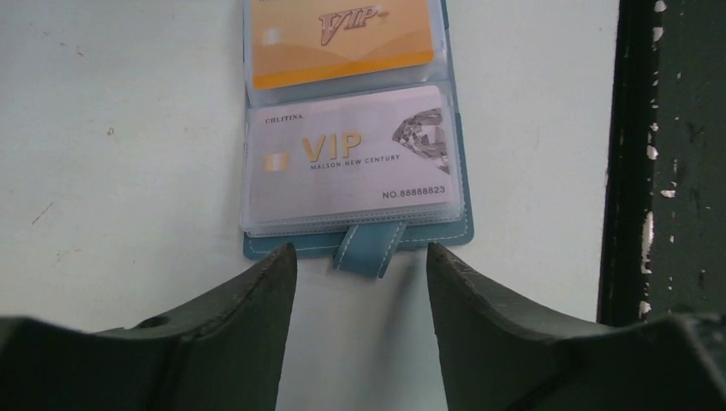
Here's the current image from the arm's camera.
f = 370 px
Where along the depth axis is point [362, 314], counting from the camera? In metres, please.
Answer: Roughly 0.160 meters from the viewpoint.
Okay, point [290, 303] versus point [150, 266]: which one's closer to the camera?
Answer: I'd say point [290, 303].
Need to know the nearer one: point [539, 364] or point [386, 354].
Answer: Looks like point [539, 364].
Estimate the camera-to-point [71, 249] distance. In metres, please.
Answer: The camera is 0.192 meters from point [71, 249].
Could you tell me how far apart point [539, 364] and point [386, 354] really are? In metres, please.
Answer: Around 0.111 meters, point to point.
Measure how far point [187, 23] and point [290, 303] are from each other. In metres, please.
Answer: Straight line: 0.172 meters.
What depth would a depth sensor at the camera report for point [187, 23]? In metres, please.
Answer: I'd say 0.205 meters.
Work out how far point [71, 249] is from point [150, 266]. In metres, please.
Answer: They're about 0.049 meters apart.
